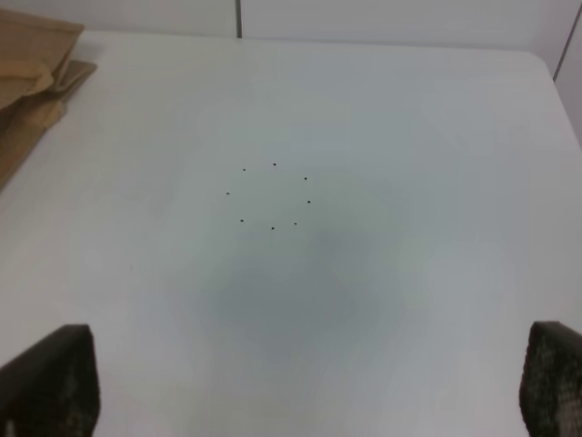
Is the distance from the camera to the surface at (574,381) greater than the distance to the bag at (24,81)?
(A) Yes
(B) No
B
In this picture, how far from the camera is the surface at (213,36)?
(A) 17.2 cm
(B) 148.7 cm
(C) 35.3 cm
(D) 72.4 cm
D
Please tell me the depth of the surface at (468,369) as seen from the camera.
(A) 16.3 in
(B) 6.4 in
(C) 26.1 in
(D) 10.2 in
A
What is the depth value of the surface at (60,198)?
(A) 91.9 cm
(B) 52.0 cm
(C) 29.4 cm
B
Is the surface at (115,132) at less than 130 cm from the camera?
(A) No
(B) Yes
B
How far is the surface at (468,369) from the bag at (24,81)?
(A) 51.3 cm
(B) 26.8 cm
A
